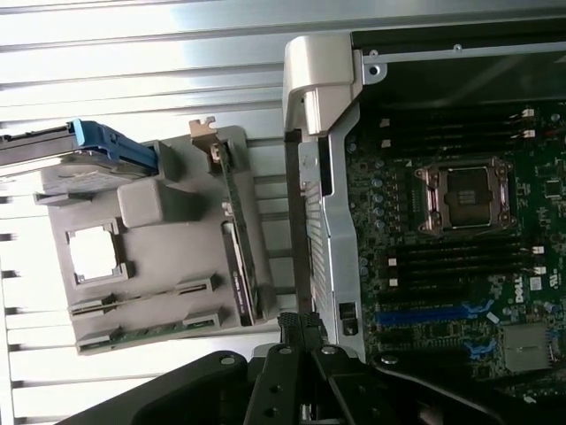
Q1. What's the z-distance of pixel <274, 375> from the camera? Round it.
A1. ~9cm.

Q2. distance camera pixel <366, 203>
Round it.
A2. ~35cm.

Q3. does the camera sit more than 60cm from pixel <366, 327>
True or false?
A3. False.

Q4. What's the camera's distance to pixel <228, 336>? Round it.
A4. ~37cm.

